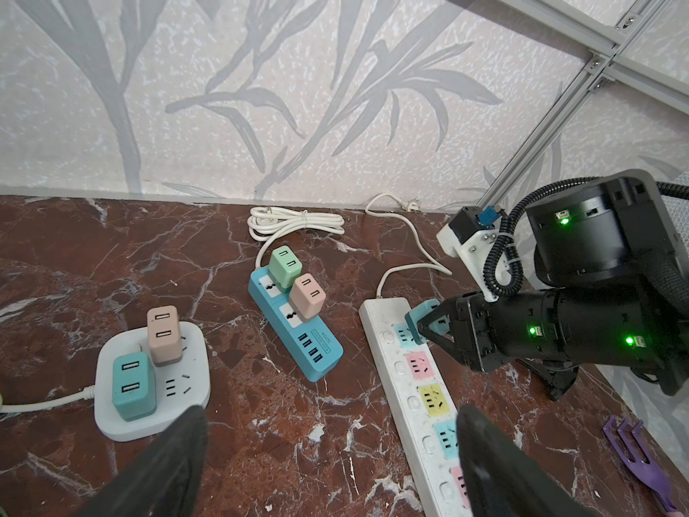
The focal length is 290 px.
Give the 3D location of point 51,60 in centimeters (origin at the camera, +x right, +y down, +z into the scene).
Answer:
(-35.6, -22.4, 33.4)

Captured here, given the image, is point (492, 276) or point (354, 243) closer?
point (492, 276)

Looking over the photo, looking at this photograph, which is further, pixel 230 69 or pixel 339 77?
pixel 339 77

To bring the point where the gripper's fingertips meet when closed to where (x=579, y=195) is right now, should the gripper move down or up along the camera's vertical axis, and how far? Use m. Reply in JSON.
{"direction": "up", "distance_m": 0.090}

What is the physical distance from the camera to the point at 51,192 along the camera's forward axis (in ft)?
1.318

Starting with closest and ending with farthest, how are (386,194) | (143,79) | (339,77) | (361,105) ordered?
(143,79)
(339,77)
(361,105)
(386,194)

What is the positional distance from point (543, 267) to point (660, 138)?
0.532 meters

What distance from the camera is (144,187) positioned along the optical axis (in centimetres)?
48.0

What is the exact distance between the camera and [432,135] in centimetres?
60.9

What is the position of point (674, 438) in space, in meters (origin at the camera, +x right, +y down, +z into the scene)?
(0.564, 0.288, 0.523)

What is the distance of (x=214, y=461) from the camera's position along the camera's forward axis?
28.5 cm

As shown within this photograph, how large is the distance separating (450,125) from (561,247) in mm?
469

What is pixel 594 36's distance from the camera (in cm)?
52.0

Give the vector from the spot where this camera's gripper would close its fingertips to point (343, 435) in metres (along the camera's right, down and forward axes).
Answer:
(0.004, 0.144, 0.247)

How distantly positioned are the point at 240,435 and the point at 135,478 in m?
0.282

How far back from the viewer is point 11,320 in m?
0.297

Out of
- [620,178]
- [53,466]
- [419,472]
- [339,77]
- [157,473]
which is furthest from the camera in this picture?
[339,77]

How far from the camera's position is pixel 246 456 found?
29.6cm

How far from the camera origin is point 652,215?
18.4cm

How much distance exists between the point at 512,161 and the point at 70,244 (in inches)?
34.97

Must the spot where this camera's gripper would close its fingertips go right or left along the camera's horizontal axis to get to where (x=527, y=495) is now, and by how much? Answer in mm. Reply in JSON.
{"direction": "right", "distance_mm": 44}

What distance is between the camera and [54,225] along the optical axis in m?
0.378

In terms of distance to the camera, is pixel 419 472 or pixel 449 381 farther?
pixel 449 381

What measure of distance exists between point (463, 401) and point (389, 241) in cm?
29.7

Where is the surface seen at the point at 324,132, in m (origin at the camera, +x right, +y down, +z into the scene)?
(-0.037, -0.213, 0.523)

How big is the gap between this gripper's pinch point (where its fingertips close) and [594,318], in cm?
22.1

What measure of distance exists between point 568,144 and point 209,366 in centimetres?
80.2
